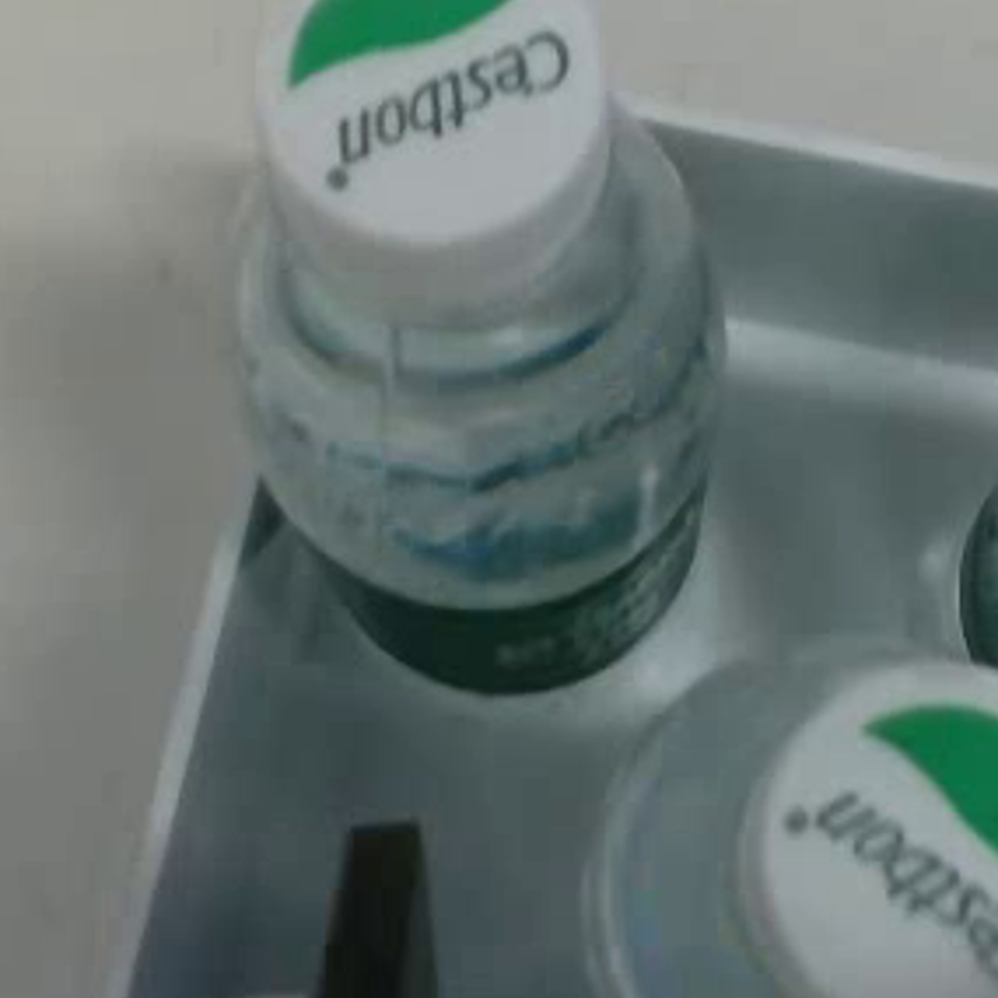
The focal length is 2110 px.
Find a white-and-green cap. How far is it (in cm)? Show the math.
Location: (428, 82)
Edge pixels: (265, 140), (603, 79)
Span in the image = √((603 − 265)² + (140 − 79)²) = 343 px
Actual span ≈ 3.0 cm
Depth = focal length × actual span ÷ span in the image = 2110 × 3.0 ÷ 343 = 18.5 cm
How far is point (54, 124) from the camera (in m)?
0.390
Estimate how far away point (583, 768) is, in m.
0.363
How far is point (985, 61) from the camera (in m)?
0.392
